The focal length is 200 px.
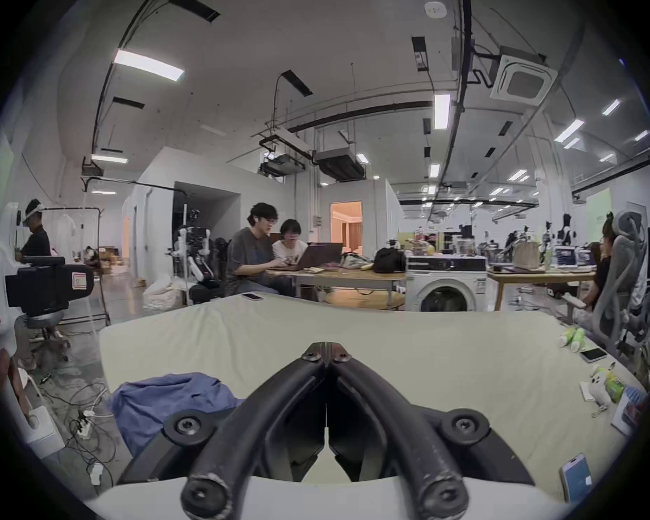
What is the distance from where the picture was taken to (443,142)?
18.980ft

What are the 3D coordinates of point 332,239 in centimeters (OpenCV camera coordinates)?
(26.6, -70.2, 668.0)

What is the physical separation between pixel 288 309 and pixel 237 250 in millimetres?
794

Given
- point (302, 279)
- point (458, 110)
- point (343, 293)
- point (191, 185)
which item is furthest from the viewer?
point (191, 185)

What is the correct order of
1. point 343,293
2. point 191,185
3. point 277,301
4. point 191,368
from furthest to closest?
point 191,185 → point 343,293 → point 277,301 → point 191,368

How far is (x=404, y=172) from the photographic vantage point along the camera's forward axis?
7.518m

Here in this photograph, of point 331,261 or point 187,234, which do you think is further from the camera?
point 187,234

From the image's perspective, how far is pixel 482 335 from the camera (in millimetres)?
594

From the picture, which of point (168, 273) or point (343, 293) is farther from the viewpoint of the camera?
point (168, 273)

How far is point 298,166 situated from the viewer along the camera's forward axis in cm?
576.0

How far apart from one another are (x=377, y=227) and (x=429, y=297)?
16.689 ft

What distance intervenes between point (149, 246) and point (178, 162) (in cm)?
189.2

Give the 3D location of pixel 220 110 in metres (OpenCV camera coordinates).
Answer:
(-3.192, -4.554, 4.407)

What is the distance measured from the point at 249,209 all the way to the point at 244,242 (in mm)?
3934

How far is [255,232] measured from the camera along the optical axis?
65.60 inches

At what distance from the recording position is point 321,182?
668.9cm

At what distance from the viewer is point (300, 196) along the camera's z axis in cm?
635.7

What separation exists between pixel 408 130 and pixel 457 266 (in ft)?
22.716

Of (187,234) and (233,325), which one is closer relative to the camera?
(233,325)

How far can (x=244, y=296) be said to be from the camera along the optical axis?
1243 millimetres

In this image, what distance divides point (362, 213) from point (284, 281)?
16.628 feet

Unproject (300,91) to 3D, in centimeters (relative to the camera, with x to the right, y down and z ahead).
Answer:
(-66.5, -459.2, 412.9)

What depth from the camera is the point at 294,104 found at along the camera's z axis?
4.721m
